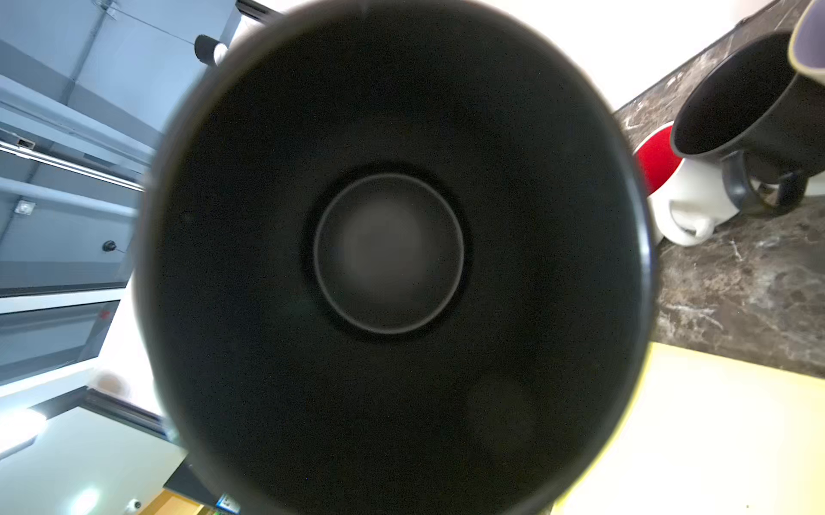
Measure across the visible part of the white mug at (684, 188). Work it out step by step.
Actual span ≈ 12.2 cm
Edge pixels: (658, 128), (706, 239)
Span in pixels = sqrt((706 - 658)^2 + (239 - 128)^2) = 121 px
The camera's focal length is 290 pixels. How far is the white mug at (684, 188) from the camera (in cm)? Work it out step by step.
Depth = focal length * actual span / span in pixels = 290 * 12.2 / 121 = 29.2 cm
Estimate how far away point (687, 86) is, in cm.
41.3
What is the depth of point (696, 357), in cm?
26.5
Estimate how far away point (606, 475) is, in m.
0.31
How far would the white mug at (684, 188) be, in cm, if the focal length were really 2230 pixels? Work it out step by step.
Depth = focal length * actual span / span in pixels = 2230 * 12.2 / 121 = 224.8 cm
